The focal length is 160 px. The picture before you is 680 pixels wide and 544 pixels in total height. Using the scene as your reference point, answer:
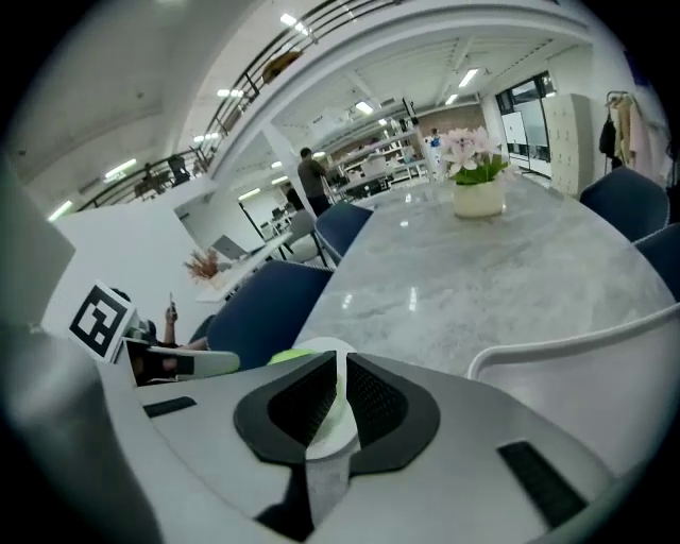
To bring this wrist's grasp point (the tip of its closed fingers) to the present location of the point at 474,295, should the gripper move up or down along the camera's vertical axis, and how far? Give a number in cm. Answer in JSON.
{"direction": "up", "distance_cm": 2.8}

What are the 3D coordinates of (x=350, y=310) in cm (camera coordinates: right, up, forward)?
(1.6, -5.7, 26.5)

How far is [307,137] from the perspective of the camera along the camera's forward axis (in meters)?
3.622

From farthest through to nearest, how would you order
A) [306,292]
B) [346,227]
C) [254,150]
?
[254,150], [346,227], [306,292]

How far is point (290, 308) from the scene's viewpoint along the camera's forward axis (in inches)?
15.79

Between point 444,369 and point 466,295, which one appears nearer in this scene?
point 444,369

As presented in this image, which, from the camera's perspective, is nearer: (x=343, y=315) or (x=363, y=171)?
(x=343, y=315)

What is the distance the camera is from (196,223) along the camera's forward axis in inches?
150.17

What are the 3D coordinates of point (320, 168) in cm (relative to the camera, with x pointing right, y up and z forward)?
(-29.6, 158.4, 207.5)

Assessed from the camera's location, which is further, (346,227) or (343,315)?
(346,227)

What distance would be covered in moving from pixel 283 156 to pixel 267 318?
10.100ft

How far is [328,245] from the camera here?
21.77 inches

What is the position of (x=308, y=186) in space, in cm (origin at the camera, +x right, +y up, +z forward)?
(-47.7, 134.9, 218.6)

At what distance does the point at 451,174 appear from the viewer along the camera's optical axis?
0.853ft

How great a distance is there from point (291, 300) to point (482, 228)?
0.478 meters

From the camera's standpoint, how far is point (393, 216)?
0.513 m

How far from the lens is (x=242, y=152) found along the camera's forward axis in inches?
102.78

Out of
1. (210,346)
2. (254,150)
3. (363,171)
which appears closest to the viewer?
(210,346)

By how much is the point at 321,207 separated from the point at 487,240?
235.5 centimetres

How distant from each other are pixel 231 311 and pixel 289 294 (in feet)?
0.498

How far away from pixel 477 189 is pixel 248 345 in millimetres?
598

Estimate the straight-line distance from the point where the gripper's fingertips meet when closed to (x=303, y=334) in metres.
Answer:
0.177

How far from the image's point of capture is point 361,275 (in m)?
0.329

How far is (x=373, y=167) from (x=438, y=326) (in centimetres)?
252.1

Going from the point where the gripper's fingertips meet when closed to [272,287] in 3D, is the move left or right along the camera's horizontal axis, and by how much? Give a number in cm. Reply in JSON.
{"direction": "left", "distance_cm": 16.9}

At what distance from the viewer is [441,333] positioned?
167mm

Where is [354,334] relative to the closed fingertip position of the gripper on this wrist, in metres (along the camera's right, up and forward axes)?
(0.027, -0.030, 0.118)
